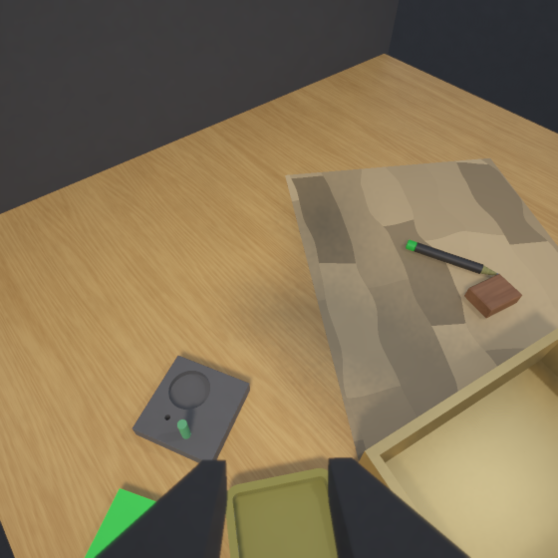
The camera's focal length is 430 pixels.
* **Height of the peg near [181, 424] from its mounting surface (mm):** 23 mm
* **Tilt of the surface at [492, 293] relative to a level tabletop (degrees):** 0 degrees
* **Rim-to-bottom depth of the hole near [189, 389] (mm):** 7 mm
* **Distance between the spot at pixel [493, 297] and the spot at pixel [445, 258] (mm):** 69 mm
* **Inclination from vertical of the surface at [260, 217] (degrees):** 90 degrees
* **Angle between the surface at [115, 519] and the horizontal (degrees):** 0 degrees
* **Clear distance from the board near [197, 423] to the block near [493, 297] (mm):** 251 mm
